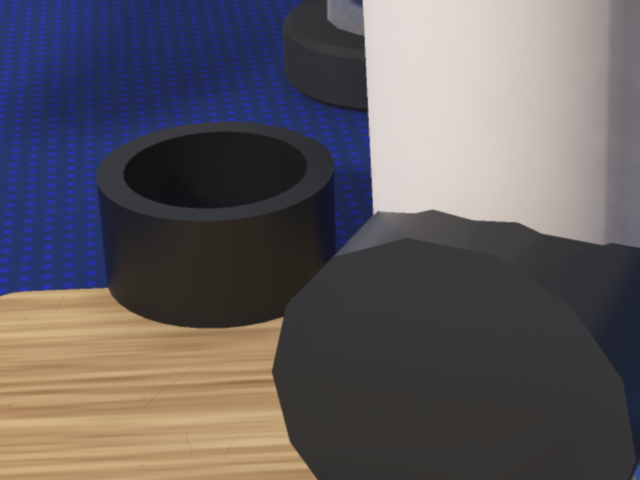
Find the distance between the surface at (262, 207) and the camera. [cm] Approx. 60.3 centimeters.
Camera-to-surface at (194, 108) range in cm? Approx. 82.6 centimeters.
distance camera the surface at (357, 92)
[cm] Approx. 80.7 centimeters.
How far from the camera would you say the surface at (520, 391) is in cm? Approx. 31.6 centimeters.
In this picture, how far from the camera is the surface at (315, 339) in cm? Approx. 33.3 centimeters.
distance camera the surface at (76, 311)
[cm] Approx. 63.1 centimeters.
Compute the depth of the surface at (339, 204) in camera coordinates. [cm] Approx. 71.7 centimeters.
